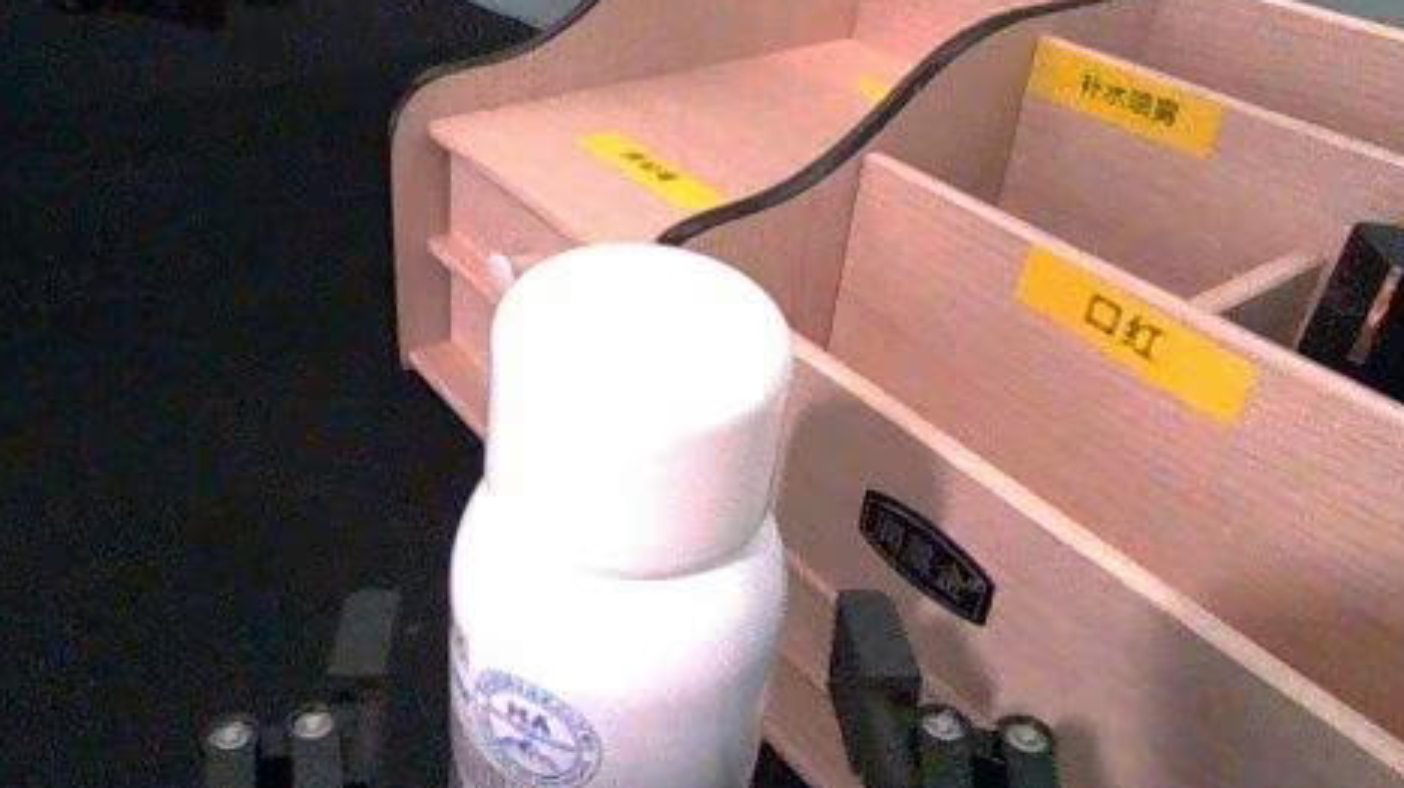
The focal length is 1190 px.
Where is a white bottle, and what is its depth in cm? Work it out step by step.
Position in the image: (617, 560)
Edges: (452, 575), (786, 583)
Apparent size = √((786 − 452)² + (583 − 575)²) = 334 px
True size ≈ 4.1 cm
Depth = focal length × true size / apparent size = 1190 × 4.1 / 334 = 14.6 cm
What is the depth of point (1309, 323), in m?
0.231
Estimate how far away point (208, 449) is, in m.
0.339
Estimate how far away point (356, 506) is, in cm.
32.1
